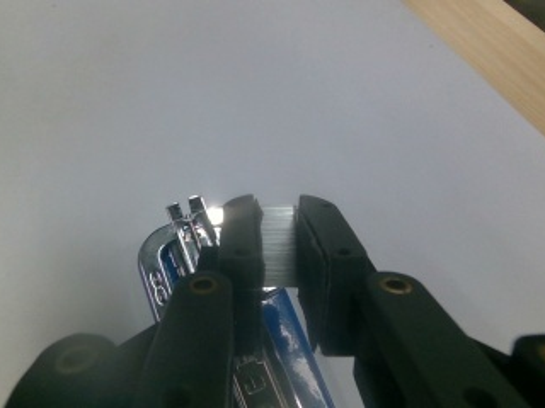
Find the depth of the small pale strip seen at (276, 243).
Answer:
around 0.104 meters
Need to know if the spot at (258, 366) is further from the camera than the spot at (516, 208). Reply YES or NO.
Answer:
NO
Range to the spot at (416, 306)?
Answer:
around 0.066 meters
Looking at this photo, what's the depth of the spot at (223, 141)?
Answer:
around 0.208 meters
The spot at (395, 46) vs the spot at (242, 153): is the first one farther from the camera? Reply YES or NO.
Answer:
YES
Need depth of the spot at (542, 221) from the camera.
Answer:
around 0.198 meters
